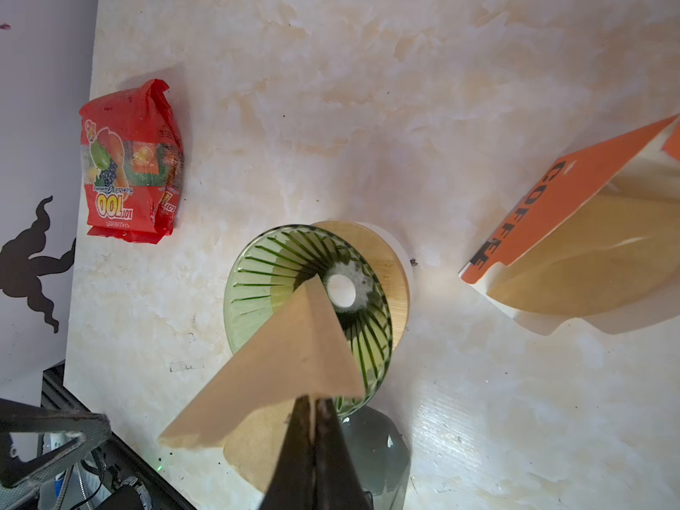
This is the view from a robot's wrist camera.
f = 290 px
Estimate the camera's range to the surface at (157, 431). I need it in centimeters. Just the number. 41.7
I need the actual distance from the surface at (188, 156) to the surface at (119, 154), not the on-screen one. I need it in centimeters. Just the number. 7.8
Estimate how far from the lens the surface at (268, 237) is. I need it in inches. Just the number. 5.8
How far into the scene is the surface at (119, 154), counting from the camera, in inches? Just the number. 12.6
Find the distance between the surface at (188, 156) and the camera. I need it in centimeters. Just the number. 35.0
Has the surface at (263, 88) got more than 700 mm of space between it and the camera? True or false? false
